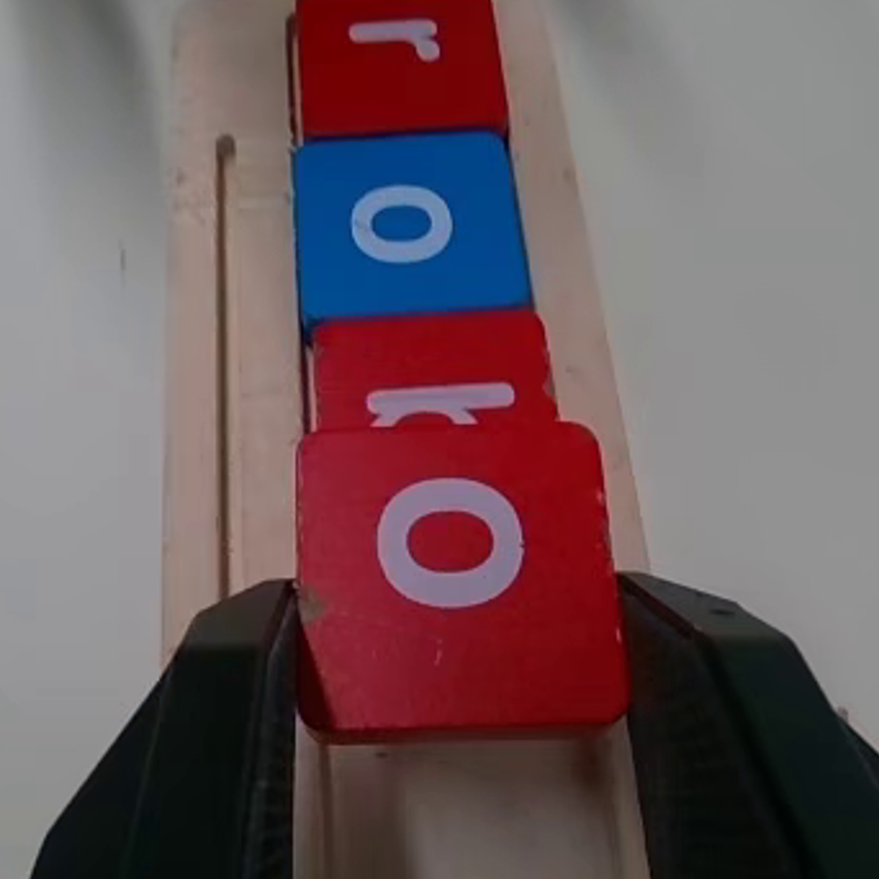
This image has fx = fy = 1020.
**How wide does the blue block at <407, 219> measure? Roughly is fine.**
3cm

